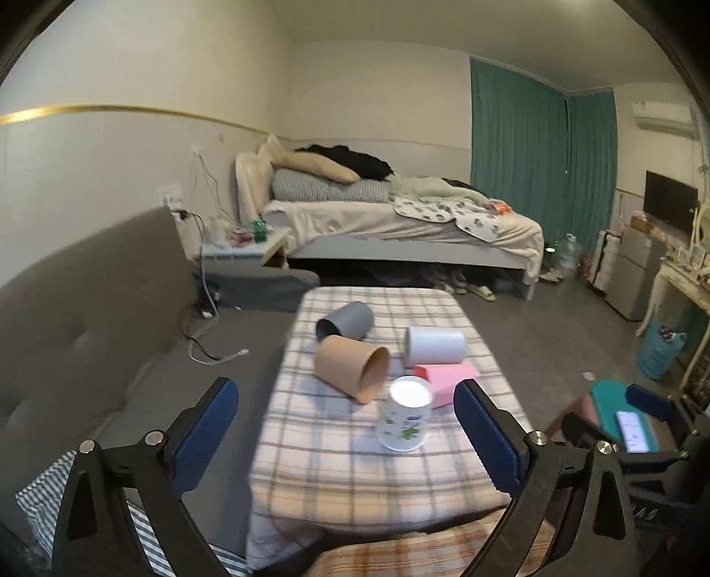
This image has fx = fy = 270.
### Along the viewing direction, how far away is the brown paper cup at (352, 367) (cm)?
Looks like 35.7 cm.

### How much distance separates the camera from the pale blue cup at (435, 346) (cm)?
42.1 cm from the camera.

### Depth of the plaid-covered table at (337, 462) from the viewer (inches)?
It's about 11.7 in away.

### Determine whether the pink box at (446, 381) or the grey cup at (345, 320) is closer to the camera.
That's the pink box.

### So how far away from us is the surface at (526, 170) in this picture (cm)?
263.3 cm from the camera.

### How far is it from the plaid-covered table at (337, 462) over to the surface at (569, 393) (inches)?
~50.7 in

